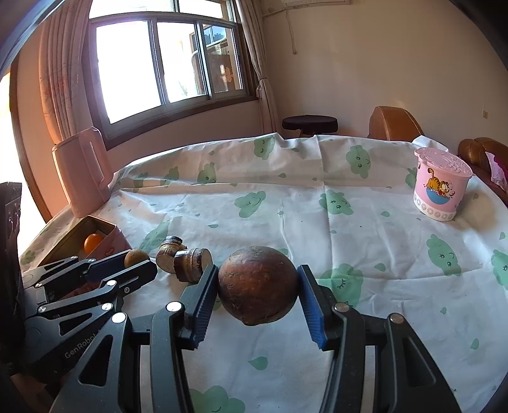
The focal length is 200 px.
Prompt: Would rotating the camera to the left push the tin at pixel 110,243 further from the centre of view?
A: yes B: no
Response: B

Prompt: Starting from the middle of the photo, should the arm slide left or right to touch the tin at pixel 110,243?
A: left B: right
Response: A

